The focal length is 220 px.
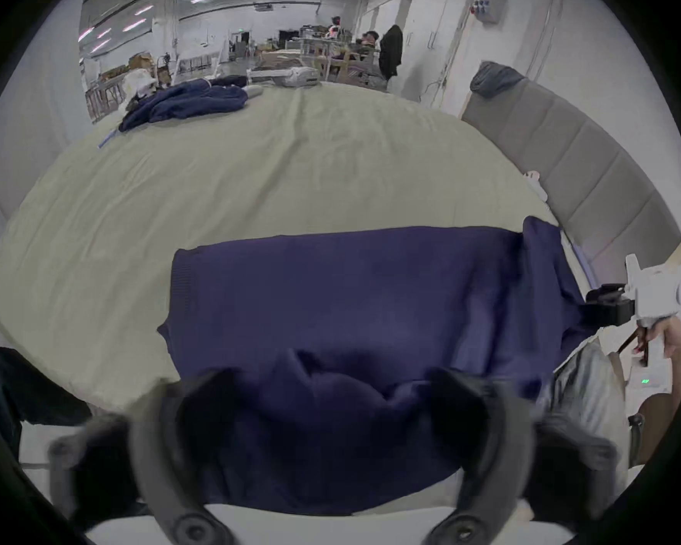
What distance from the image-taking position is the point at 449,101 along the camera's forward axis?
66.61 inches

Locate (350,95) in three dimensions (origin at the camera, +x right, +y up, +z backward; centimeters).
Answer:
(3.8, 60.5, -59.0)

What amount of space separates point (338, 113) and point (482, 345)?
528 millimetres

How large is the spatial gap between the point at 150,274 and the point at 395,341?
222mm

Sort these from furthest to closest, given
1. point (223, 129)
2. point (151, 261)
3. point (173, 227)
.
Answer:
1. point (223, 129)
2. point (173, 227)
3. point (151, 261)

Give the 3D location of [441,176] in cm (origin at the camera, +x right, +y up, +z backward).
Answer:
(18.4, 17.4, -34.7)

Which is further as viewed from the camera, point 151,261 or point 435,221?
point 435,221

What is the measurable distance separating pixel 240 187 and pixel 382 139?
30.2cm

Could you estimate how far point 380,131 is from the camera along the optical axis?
0.41m

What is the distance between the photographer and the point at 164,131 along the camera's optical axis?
0.983 ft

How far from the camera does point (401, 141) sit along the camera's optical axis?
40.0 centimetres

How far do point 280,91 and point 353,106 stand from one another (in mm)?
243

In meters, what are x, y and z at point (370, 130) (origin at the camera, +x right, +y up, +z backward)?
(0.065, 0.299, -0.398)

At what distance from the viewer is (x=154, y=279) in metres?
0.15

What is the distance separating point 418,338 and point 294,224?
0.16m

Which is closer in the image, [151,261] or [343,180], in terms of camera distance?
[151,261]

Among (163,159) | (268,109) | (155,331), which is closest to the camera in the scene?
(155,331)

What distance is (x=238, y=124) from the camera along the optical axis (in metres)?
0.33

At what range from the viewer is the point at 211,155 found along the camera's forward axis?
26.2cm

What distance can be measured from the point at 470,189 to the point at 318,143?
0.956ft

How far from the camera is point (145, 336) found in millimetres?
127

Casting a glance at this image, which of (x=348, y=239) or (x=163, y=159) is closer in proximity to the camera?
(x=348, y=239)

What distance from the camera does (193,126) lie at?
1.036 feet
